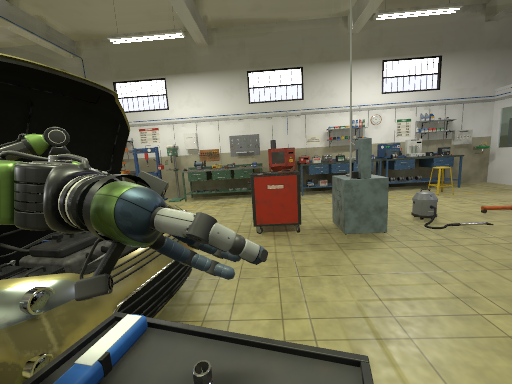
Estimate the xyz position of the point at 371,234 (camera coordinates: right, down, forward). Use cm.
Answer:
(164.2, 60.4, 331.6)

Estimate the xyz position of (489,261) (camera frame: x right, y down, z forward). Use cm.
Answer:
(238.1, 70.9, 237.8)

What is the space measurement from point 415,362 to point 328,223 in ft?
8.740

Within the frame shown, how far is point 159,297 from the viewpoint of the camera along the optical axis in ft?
4.631

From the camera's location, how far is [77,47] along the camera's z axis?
268.47 inches

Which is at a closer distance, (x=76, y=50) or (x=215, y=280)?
(x=215, y=280)

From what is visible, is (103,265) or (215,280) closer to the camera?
(103,265)

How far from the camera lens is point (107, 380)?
331 millimetres

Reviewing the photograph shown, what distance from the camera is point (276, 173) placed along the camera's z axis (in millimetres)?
3430

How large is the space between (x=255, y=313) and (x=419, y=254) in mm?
2027

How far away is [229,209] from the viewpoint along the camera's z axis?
17.777 feet

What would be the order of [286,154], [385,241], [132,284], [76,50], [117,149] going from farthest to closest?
1. [76,50]
2. [286,154]
3. [385,241]
4. [117,149]
5. [132,284]

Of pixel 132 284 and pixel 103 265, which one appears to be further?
pixel 132 284

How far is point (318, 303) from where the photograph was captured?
1.888 m

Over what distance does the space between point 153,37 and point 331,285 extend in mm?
5556

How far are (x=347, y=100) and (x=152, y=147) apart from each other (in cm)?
598.1

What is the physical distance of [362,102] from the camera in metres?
6.708

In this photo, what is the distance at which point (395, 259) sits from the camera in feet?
8.339

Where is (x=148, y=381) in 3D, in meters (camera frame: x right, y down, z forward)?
(-0.150, 0.265, 0.326)

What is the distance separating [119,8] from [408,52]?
24.608 feet

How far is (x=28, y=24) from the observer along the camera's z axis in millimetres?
5454

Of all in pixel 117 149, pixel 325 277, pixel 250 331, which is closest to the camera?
pixel 250 331

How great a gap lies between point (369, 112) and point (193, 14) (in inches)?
205.41
